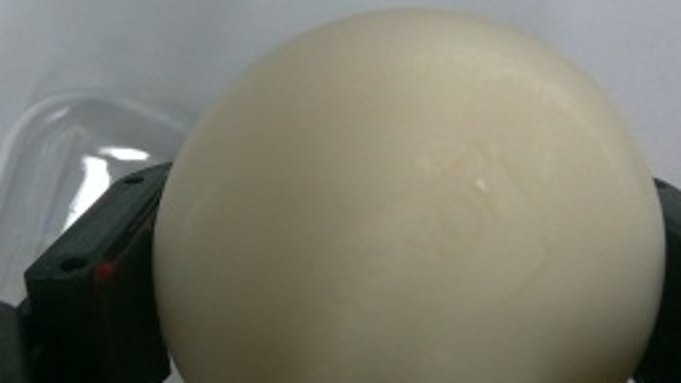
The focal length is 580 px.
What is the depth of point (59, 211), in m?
0.166
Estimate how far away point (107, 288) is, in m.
0.070
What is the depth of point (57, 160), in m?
0.164
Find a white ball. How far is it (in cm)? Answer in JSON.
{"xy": [413, 238], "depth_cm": 6.9}
